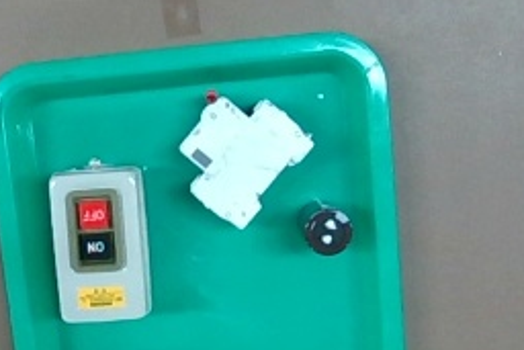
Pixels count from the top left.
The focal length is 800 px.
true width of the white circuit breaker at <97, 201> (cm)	6
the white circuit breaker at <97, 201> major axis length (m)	0.10
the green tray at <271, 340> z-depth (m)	0.57
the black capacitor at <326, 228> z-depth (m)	0.50
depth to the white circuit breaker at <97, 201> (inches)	20
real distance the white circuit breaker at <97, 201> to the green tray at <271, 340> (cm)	16
